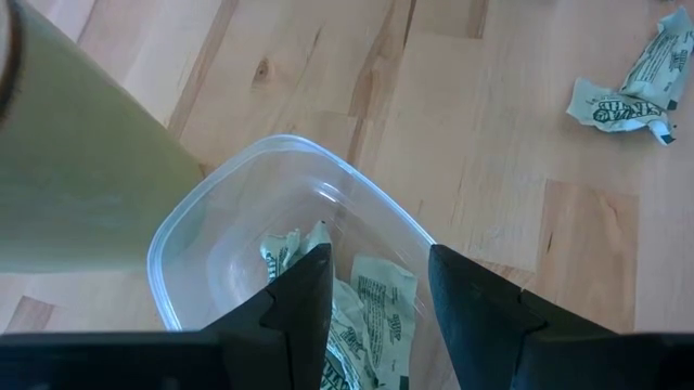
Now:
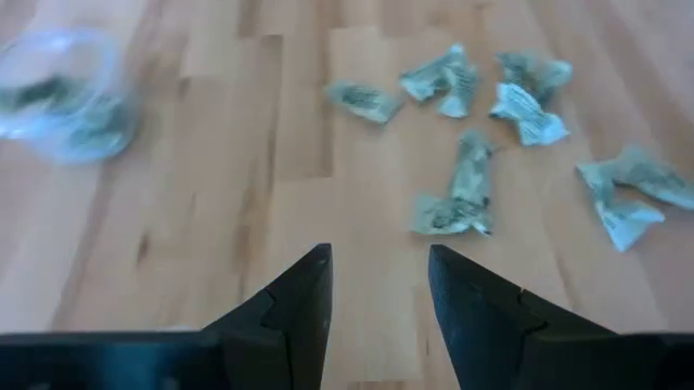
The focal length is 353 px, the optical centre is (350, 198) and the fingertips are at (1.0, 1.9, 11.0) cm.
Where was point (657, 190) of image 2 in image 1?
out of view
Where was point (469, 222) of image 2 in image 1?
[647, 120]
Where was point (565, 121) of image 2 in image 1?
out of view
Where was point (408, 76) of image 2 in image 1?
out of view
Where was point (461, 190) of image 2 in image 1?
[643, 84]
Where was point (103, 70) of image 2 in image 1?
out of view
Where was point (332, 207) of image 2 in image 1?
[473, 74]
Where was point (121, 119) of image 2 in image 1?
out of view
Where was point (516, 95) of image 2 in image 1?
out of view
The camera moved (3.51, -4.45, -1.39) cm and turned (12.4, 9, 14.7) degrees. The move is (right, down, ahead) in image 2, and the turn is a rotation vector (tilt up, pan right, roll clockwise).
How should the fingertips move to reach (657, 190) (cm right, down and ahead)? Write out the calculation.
In image 1: out of view, so can't triangulate
Estimated depth: about 21.5 cm
Right of the camera: about 19.0 cm
Down from the camera: about -0.5 cm
Offset = (right, down, depth) - fingertips = (19.0, -0.5, 21.5) - (1.0, 1.9, 11.0) = (18.0, -2.4, 10.5) cm
Is that point where the fingertips would close? no
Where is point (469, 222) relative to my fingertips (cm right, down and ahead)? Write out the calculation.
In image 1: (647, 120)
Lens distortion: small
With the camera's turn undone = (647, 120) rotated by (-12.4, -9, -14.7) degrees = (538, 145)
Shift in y = 145 - 222 = -77 px
Pixels from centre = 145 - 198 = -53 px
Depth = (focal length * move down - pixels from centre * move ahead) / shift = (353 * (-4.45) - (-53) * (-1.39)) / (-77) = (-1570.85 - 73.67) / (-77) = -1644.52 / (-77) = 21.4 cm
Right of the camera = (x - centre x) * depth / focal length = (469 - 350) * 21.4 / 353 = 7.2 cm
Down from the camera = (y - centre y) * depth / focal length = (222 - 198) * 21.4 / 353 = 1.5 cm
Offset = (right, down, depth) - fingertips = (7.2, 1.5, 21.4) - (1.0, 1.9, 11.0) = (6.2, -0.4, 10.4) cm
Is that point where the fingertips would close? no
